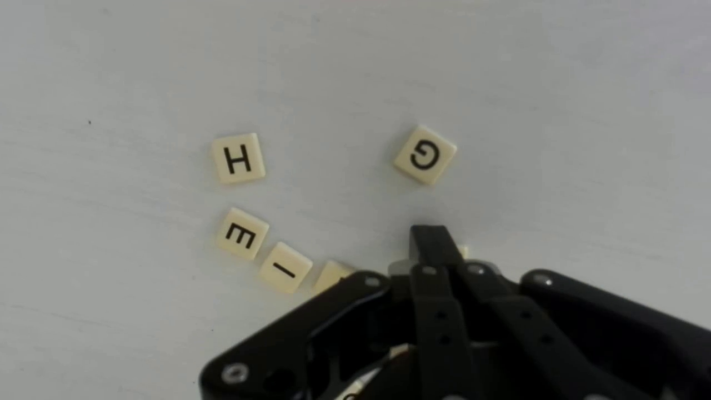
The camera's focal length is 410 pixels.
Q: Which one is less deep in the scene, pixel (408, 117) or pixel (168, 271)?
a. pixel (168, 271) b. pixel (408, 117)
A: b.
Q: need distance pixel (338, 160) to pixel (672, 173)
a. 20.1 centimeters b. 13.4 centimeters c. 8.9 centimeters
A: b.
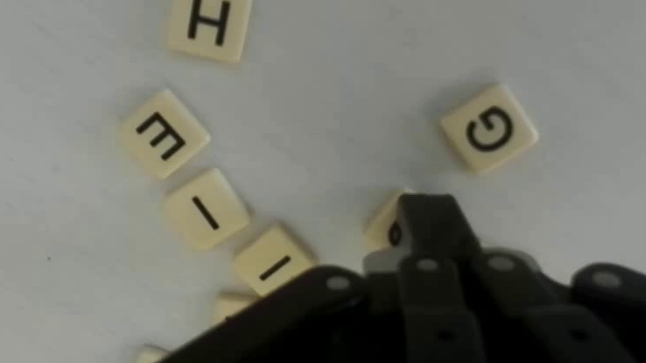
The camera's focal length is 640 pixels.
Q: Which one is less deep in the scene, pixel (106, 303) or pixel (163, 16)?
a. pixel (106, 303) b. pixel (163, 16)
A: b.
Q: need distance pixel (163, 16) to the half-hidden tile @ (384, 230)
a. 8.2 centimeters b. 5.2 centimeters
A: a.
